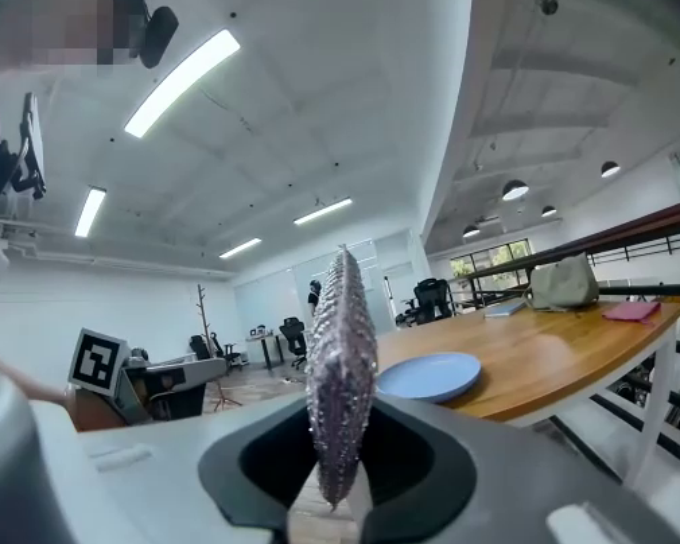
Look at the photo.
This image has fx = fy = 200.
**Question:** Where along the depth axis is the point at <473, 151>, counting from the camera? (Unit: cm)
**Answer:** Around 351.3 centimetres.

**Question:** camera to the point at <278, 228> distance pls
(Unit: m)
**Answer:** Approximately 5.242 metres.

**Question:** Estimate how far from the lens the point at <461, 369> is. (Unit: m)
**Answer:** Roughly 0.415 metres from the viewpoint.

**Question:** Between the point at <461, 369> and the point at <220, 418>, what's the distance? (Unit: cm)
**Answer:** Looks like 52.4 centimetres.

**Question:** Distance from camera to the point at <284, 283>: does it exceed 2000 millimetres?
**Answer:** Yes.

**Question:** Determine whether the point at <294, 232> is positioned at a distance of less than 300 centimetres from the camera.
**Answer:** No.

